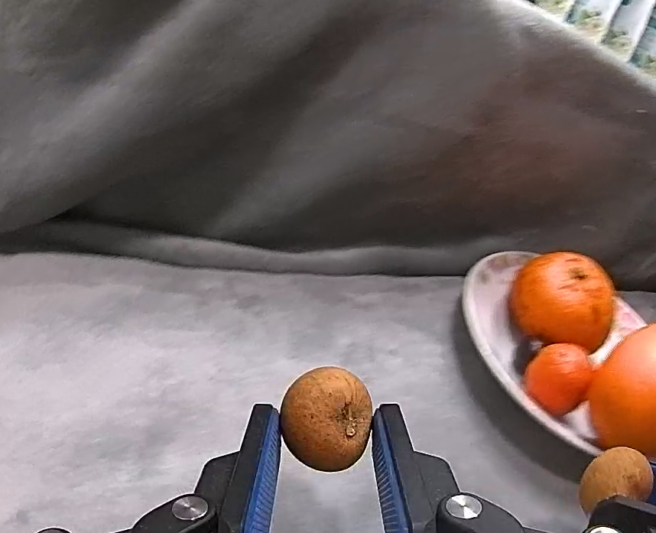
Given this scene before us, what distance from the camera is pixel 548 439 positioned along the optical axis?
0.228 metres

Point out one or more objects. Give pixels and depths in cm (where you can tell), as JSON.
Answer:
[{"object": "small brown fruit", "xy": [327, 417], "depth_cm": 11.1}, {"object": "flowered plate", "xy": [488, 340]}]

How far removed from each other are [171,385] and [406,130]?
178 millimetres

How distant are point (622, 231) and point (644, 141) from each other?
9.1 cm

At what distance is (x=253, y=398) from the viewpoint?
0.665 feet

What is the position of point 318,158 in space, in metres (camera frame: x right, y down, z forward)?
(-0.005, -0.060, 0.258)

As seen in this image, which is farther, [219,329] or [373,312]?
[373,312]

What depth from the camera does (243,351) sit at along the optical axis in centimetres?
22.3

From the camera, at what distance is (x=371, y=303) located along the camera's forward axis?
0.278 m

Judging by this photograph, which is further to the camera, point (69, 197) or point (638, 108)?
point (638, 108)

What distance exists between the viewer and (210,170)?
251mm

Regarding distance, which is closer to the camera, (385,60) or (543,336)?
(385,60)

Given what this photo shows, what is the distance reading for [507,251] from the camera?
314 millimetres

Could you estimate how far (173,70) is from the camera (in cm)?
19.2

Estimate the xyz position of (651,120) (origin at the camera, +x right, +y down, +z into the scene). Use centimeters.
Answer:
(24.9, -11.8, 29.0)

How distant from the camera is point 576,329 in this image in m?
0.250

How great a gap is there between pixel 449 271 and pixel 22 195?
28.0cm

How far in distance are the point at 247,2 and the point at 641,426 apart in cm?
26.2
